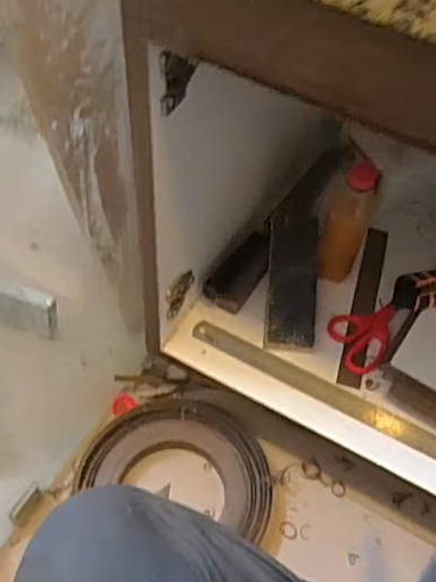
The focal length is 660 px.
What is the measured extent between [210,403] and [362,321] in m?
0.227

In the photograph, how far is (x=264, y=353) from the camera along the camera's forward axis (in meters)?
0.767

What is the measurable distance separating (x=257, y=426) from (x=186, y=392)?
106 millimetres

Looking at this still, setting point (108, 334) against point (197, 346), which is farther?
point (108, 334)

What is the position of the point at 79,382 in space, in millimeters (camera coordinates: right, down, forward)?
(-193, 127, 928)

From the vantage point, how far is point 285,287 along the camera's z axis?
2.596ft

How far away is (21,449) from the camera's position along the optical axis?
88.3cm

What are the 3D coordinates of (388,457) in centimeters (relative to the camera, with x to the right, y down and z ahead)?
(18.6, 18.0, 71.1)

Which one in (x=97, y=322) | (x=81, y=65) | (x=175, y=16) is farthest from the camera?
(x=97, y=322)

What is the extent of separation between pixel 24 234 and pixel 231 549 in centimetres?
68.1

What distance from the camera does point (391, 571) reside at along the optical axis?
76.6cm

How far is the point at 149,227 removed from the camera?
593 mm

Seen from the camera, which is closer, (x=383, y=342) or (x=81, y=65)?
(x=81, y=65)

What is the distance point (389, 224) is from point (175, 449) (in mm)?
415

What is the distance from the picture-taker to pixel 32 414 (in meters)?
0.894

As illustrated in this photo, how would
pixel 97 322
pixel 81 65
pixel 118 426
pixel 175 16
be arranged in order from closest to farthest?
1. pixel 175 16
2. pixel 81 65
3. pixel 118 426
4. pixel 97 322

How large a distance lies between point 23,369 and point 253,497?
14.12 inches

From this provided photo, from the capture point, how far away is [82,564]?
1.479 ft

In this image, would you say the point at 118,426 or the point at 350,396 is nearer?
the point at 350,396

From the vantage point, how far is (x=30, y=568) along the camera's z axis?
0.464 meters

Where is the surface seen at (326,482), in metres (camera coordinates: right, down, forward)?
(0.136, 0.241, 0.828)

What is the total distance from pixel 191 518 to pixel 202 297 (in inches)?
11.96

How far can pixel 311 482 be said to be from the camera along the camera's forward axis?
32.49 inches
